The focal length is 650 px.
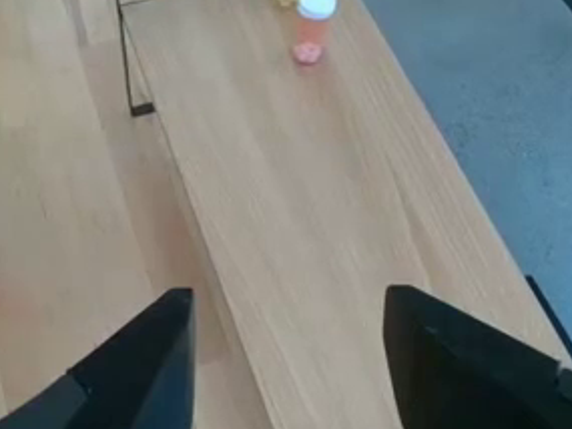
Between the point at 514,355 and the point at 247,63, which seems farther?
the point at 247,63

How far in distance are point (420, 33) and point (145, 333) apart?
185.7 centimetres

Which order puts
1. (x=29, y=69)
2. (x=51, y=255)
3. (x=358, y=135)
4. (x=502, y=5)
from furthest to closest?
(x=502, y=5), (x=29, y=69), (x=51, y=255), (x=358, y=135)

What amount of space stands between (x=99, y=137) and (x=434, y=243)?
35.9 cm

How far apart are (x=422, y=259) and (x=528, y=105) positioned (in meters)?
1.45

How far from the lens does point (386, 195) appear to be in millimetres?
469

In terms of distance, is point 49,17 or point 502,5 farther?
point 502,5

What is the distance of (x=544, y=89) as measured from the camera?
1782 mm

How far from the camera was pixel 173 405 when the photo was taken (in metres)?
0.08

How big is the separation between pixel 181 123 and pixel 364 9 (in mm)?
192

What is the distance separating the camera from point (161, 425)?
0.07 meters

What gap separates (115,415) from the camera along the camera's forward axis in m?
0.06

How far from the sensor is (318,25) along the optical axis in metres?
0.52

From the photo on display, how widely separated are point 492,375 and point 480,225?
0.41m

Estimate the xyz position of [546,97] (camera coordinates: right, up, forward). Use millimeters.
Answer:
(691, 314, 1772)

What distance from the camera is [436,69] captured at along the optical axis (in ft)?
5.80

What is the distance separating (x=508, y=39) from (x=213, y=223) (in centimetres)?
163.7

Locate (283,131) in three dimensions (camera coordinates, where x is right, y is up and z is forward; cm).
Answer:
(-0.3, 6.2, 48.4)

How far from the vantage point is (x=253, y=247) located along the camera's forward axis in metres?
0.44

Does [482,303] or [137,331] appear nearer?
[137,331]

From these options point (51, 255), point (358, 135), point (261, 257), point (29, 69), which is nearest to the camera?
point (261, 257)

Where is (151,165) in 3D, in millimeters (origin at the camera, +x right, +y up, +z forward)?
(-135, 49, 632)

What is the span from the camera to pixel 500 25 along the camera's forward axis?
6.142ft
